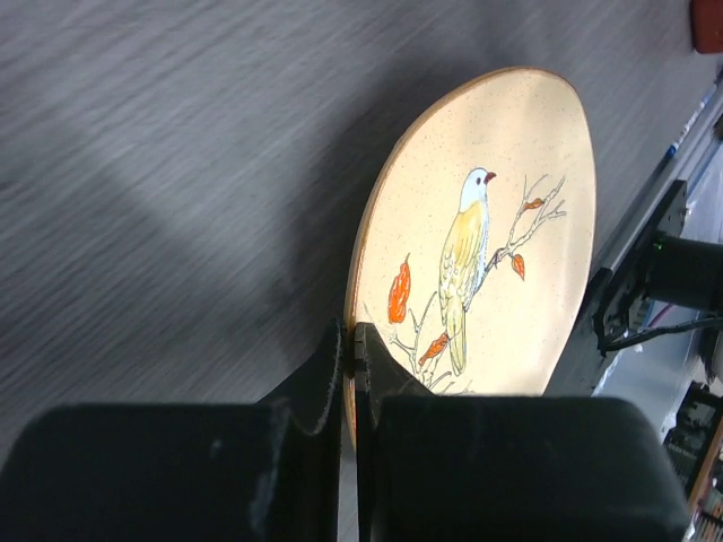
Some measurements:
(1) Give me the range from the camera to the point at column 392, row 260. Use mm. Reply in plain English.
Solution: The distance between the lens and the point at column 392, row 260 is 169 mm.
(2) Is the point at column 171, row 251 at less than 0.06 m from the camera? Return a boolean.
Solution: false
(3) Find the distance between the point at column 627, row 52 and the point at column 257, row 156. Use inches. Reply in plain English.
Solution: distance from the point at column 627, row 52 to the point at column 257, row 156 is roughly 11.6 in
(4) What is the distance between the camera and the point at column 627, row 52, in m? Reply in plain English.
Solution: Relative to the camera, the point at column 627, row 52 sits at a depth of 0.301 m.
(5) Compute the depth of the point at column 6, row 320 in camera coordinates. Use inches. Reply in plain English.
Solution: From the viewpoint of this photo, the point at column 6, row 320 is 4.1 in away.
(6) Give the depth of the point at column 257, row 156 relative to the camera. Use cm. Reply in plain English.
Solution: In camera coordinates, the point at column 257, row 156 has a depth of 13.7 cm.
